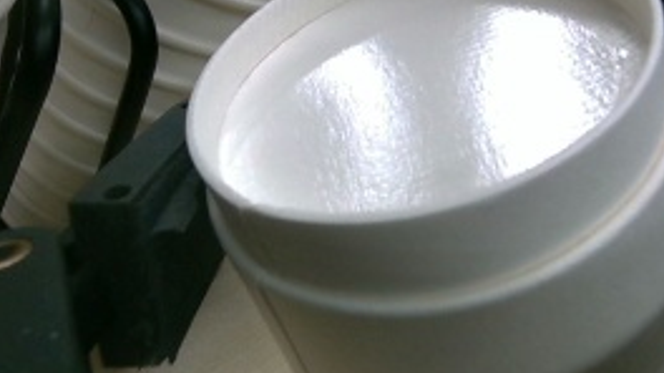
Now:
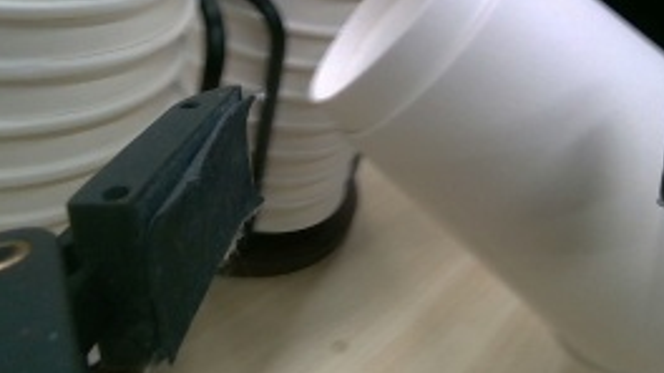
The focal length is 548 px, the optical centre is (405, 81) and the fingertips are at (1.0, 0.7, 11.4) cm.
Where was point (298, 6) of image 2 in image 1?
[180, 12]
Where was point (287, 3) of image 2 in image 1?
[165, 6]
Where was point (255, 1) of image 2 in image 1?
out of view
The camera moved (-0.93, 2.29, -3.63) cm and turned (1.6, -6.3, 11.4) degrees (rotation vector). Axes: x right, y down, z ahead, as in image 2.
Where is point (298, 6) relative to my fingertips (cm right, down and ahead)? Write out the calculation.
In image 1: (180, 12)
Lens distortion: small
Corrected for the turn = (180, 12) rotated by (-1.6, 6.3, -11.4) degrees = (240, 68)
Shift in y = 68 - 6 = 62 px
Pixels from centre = 68 - 81 = -13 px
Depth = (focal length · move down - pixels from centre · move ahead) / shift = (548 · 2.29 - (-13) · (-3.63)) / 62 = (1254.92 - 47.19) / 62 = 1207.73 / 62 = 19.5 cm
Right of the camera = (x - centre x) · depth / focal length = (298 - 405) · 19.5 / 548 = -3.8 cm
Down from the camera = (y - centre y) · depth / focal length = (6 - 81) · 19.5 / 548 = -2.7 cm
From the fingertips = (right, down, depth) - fingertips = (-3.8, -2.7, 19.5) - (1.0, 0.7, 11.4) = (-4.8, -3.4, 8.1) cm
If I closed now, would that point be between the fingertips? no
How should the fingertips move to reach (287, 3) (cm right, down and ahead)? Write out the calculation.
In image 1: (165, 6)
Lens distortion: small
Corrected for the turn = (165, 6) rotated by (-1.6, 6.3, -11.4) degrees = (226, 65)
Shift in y = 65 - 3 = 62 px
Pixels from centre = 65 - 81 = -16 px
Depth = (focal length · move down - pixels from centre · move ahead) / shift = (548 · 2.29 - (-16) · (-3.63)) / 62 = (1254.92 - 58.08) / 62 = 1196.84 / 62 = 19.3 cm
Right of the camera = (x - centre x) · depth / focal length = (287 - 405) · 19.3 / 548 = -4.2 cm
Down from the camera = (y - centre y) · depth / focal length = (3 - 81) · 19.3 / 548 = -2.7 cm
From the fingertips = (right, down, depth) - fingertips = (-4.2, -2.7, 19.3) - (1.0, 0.7, 11.4) = (-5.2, -3.4, 7.9) cm
If I closed now, would that point be between the fingertips? no
